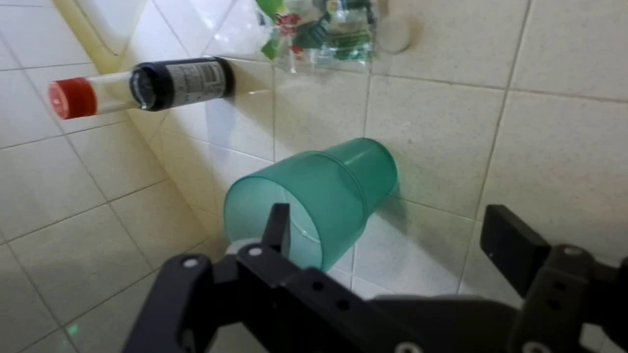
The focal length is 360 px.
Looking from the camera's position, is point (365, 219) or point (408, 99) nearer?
point (365, 219)

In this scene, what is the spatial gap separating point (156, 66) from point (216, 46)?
0.293ft

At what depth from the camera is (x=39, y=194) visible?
422 millimetres

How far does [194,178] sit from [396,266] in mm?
306

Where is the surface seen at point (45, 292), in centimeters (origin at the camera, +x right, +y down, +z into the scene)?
(-28.7, 12.1, 38.1)

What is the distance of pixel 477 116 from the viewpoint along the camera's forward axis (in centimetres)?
27.5

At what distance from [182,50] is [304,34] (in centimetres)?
20.0

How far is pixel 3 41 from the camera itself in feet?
1.596

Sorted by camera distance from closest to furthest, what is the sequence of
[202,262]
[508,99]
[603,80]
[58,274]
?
[202,262], [603,80], [508,99], [58,274]

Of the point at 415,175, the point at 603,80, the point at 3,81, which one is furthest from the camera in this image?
the point at 3,81

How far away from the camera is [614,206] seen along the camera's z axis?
0.245 meters

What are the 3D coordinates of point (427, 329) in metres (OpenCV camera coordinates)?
(0.026, 0.036, 0.084)

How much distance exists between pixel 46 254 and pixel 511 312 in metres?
0.467

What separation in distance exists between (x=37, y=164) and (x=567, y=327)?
0.535 metres

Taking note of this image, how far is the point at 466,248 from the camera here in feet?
1.034

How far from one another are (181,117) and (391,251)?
1.059 ft

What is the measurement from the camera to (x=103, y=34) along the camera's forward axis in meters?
0.548

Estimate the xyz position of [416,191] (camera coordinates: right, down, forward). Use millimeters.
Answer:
(89, 13, 323)

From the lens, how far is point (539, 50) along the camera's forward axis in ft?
0.788

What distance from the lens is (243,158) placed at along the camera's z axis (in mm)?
439

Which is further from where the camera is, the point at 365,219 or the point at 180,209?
the point at 180,209

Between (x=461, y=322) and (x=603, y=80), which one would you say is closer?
(x=461, y=322)

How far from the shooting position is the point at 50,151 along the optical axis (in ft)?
1.487
